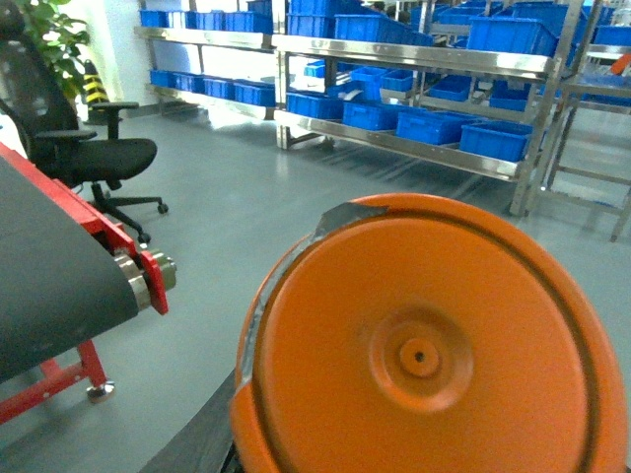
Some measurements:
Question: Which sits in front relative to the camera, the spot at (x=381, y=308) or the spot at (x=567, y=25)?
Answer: the spot at (x=381, y=308)

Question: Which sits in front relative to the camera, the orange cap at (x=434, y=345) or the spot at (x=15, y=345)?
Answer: the orange cap at (x=434, y=345)

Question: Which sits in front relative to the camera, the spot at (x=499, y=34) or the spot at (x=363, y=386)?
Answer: the spot at (x=363, y=386)

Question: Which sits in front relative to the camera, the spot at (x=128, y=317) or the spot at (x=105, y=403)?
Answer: the spot at (x=128, y=317)

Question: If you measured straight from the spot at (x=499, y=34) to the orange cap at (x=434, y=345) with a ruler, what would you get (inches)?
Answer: about 94.6 inches

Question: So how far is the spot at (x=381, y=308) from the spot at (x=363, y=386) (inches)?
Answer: about 0.7 inches

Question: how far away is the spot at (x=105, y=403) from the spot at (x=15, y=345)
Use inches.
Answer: about 39.2 inches

